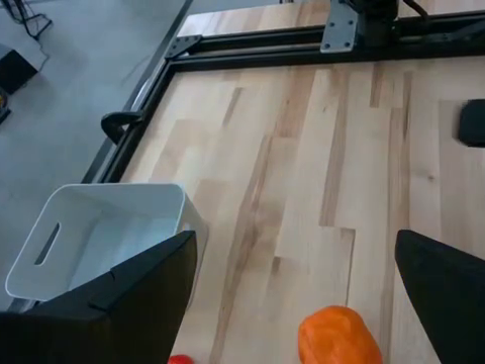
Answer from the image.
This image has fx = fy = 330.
How far is it, along the gripper's heading, from the fingertips to the white bin at x=105, y=221 in inches? Write numbers in words.
Thirteen inches
My fingers vs the white bin at x=105, y=221: how far apart, left to right in inches? Write numbers in words.
Ten inches left
